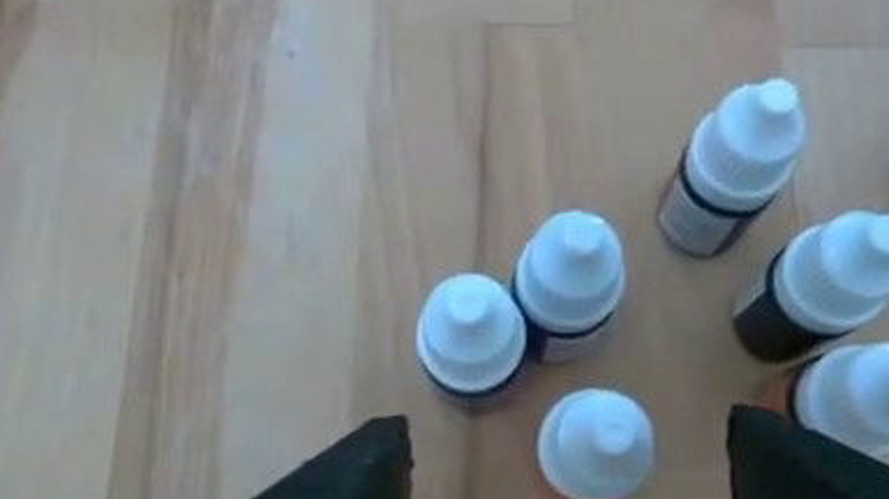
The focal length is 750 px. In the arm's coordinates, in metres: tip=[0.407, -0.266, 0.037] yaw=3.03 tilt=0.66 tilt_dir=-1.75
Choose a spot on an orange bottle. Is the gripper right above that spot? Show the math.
Orange bottle: at (599, 444)
Spot straight below the gripper: (564, 429)
Error right in the image ≈ 0.003 m
Error up in the image ≈ -0.003 m
Image right, in the arm's axes = (cos(yaw), sin(yaw)) = (cos(3.03), sin(3.03)) = (-0.994, 0.111)
Image up, in the arm's axes = (-sin(yaw), cos(yaw)) = (-0.111, -0.994)
Move = error right * image right + error up * image up = 0.003 * (-0.994, 0.111) + (-0.003) * (-0.111, -0.994) = (-0.003, 0.003) m
Target = tip + move = (0.407, -0.266) + (-0.003, 0.003) = (0.404, -0.263) m
Distance to move = sqrt((-0.003)^2 + 0.003^2) = 0.004 m
Lined up (within 0.02 m)? 0.004 < 0.02, so yes
